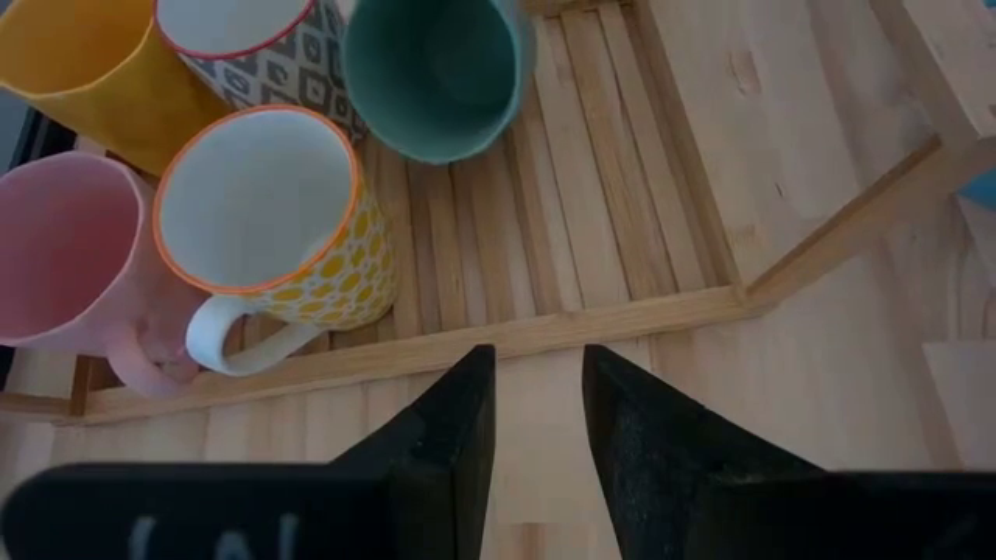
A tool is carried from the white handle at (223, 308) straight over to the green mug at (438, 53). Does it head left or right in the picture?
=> right
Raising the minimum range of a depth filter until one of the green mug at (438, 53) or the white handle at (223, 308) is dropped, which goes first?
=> the white handle
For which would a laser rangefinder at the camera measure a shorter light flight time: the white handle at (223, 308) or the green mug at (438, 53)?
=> the white handle
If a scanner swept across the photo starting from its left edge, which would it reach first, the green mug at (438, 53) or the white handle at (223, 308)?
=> the white handle
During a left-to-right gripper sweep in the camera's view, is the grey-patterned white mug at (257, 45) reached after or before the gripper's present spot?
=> before
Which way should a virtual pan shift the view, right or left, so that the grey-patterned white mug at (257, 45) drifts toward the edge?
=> right
